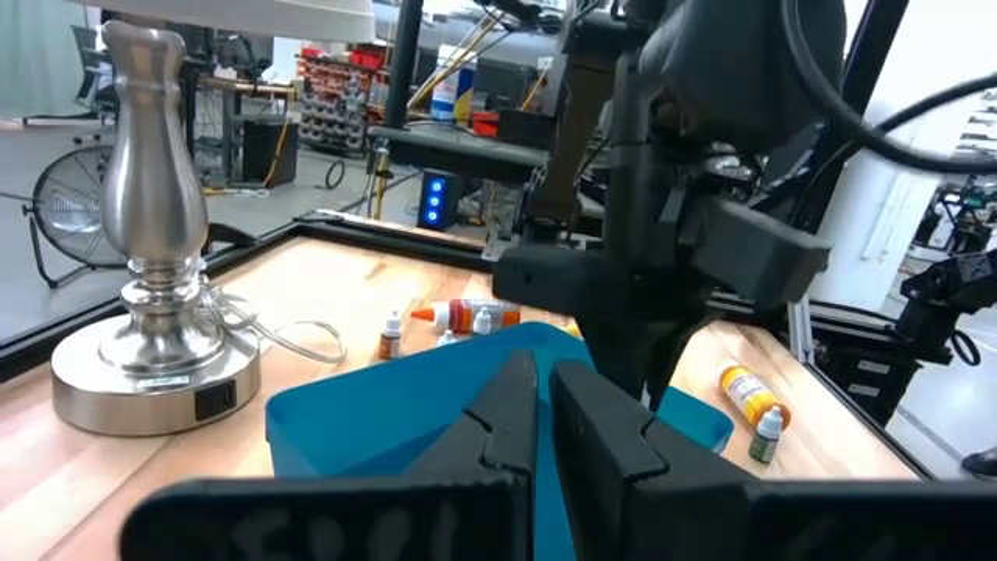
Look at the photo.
> Q: lateral offset of the teal-blue tray at pixel (354, 423) from the end effector's fingertips.
(1) 11cm right
(2) 11cm left
(2)
> If I want the jaws centered on the teal-blue tray at pixel (354, 423) vertically in the wrist view, how far up or down do I go?
(1) 14cm up
(2) 14cm down
(2)
> Teleop check — nudging the hand 8cm forward, would it still be short of the teal-blue tray at pixel (354, 423)?
(1) No
(2) Yes
(2)
